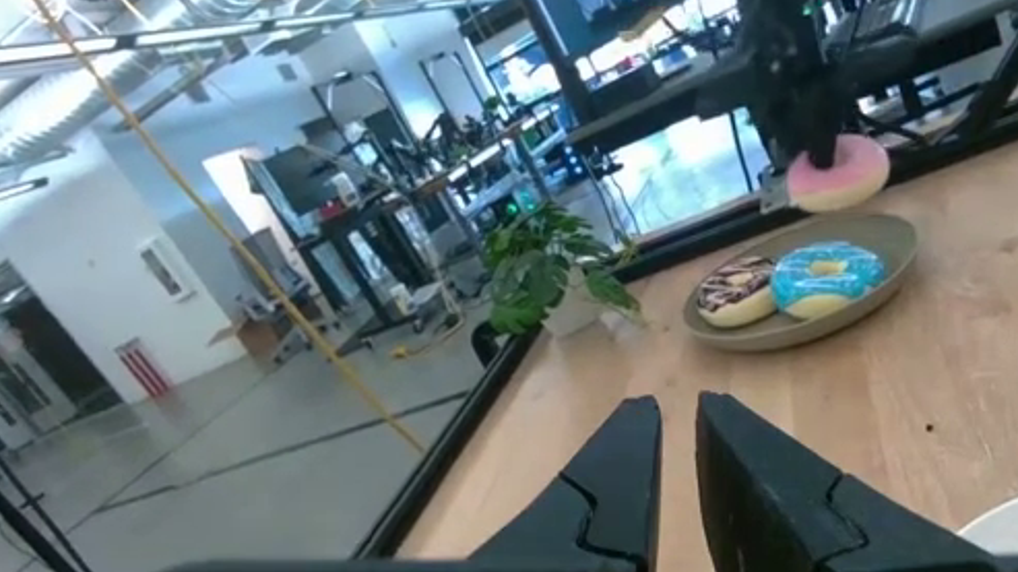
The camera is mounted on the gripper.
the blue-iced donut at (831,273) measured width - 0.082 meters.
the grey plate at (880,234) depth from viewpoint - 0.565 meters.
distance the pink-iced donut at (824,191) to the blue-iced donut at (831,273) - 0.075 meters.
